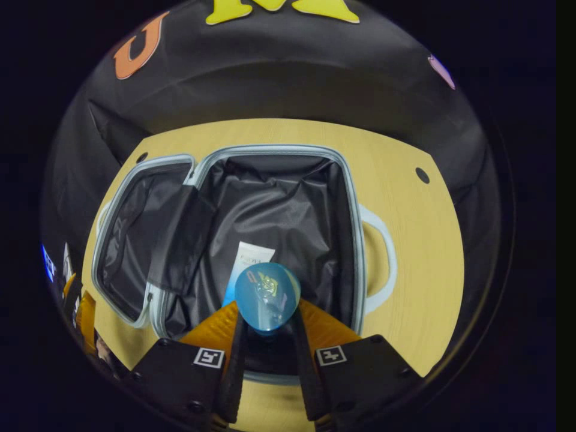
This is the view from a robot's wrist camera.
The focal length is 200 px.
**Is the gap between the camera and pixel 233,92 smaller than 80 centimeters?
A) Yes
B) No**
A) Yes

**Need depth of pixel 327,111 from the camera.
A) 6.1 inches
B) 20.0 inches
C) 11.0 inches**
B) 20.0 inches

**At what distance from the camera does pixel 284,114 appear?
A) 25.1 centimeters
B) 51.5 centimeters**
B) 51.5 centimeters

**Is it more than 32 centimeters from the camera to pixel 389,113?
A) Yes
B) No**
A) Yes

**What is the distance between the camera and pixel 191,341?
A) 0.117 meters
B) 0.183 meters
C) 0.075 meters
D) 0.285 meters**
C) 0.075 meters

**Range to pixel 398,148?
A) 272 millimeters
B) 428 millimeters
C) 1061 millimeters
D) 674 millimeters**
B) 428 millimeters

